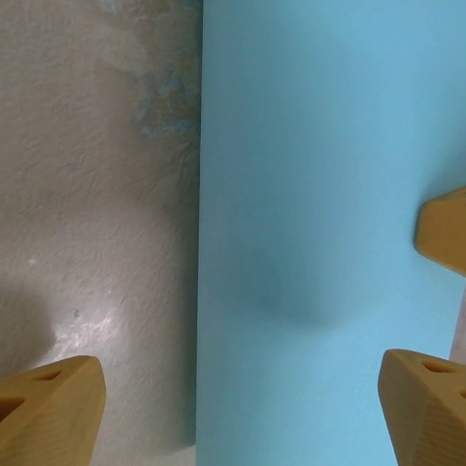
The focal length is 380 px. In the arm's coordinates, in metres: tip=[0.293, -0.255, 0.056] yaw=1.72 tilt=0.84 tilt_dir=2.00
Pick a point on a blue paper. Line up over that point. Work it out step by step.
Blue paper: pixel (348, 109)
Going straight down, the gripper lands at: (146, 316)
Gap right in the picture ≈ 0.031 m
Gap up in the picture ≈ 0.062 m
Picture right, in the arm's axes = (cos(yaw), sin(yaw)) = (cos(1.72), sin(1.72)) = (-0.149, 0.989)
Picture up, in the arm's axes = (-sin(yaw), cos(yaw)) = (-0.989, -0.149)
Move = gap right * picture right + gap up * picture up = 0.031 * (-0.149, 0.989) + 0.062 * (-0.989, -0.149) = (-0.066, 0.021) m
New position = tip + move = (0.293, -0.255) + (-0.066, 0.021) = (0.227, -0.234) m
Length of the move = sqrt((-0.066)^2 + 0.021^2) = 0.069 m
Lined up already (within 0.02 m)? 0.069 >= 0.02, so no
